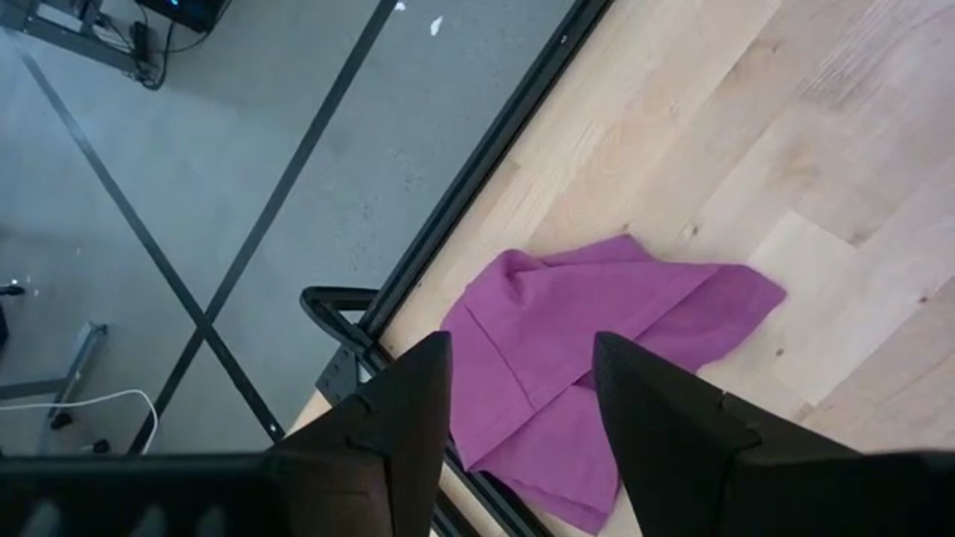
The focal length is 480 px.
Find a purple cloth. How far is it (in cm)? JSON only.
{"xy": [534, 306], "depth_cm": 37.3}
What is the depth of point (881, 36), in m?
0.31
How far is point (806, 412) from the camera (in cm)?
32.1
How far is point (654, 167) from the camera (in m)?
0.37
